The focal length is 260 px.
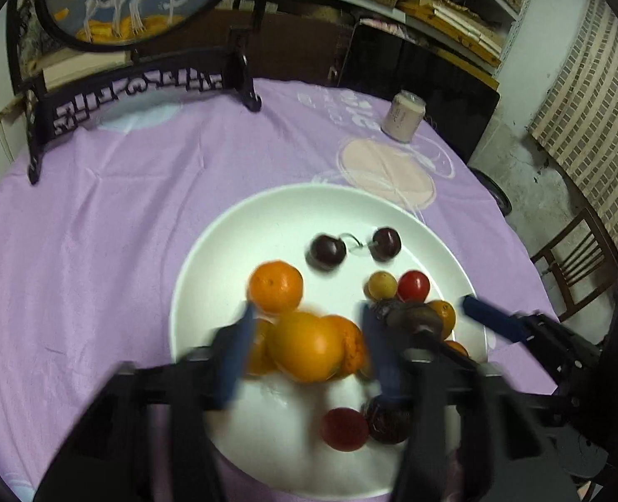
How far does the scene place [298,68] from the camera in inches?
34.13

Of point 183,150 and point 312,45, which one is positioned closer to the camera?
point 183,150

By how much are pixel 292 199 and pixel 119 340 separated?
183mm

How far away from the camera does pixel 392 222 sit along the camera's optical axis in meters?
0.24

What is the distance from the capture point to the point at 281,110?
1.255 feet

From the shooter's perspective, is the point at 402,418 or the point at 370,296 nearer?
the point at 402,418

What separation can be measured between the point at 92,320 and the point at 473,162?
1.84 m

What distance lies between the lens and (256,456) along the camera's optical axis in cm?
11.2

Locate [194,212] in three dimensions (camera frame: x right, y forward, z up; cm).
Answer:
(-10.4, 21.4, 3.4)

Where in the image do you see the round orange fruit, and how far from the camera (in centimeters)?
(307, 347), 12.1 centimeters

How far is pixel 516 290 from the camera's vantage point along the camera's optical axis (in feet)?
0.90

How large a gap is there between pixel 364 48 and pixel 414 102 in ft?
2.24

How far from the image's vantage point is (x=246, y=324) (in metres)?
0.10

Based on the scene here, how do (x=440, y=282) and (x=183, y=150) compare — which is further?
(x=183, y=150)

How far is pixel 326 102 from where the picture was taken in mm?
451

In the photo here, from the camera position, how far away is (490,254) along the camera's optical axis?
11.81 inches

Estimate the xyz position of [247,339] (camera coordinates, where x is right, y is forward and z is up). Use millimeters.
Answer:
(-25, 97, -36)

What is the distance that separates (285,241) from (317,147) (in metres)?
0.19

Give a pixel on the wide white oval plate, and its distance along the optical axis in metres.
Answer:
(232, 242), 0.185 metres
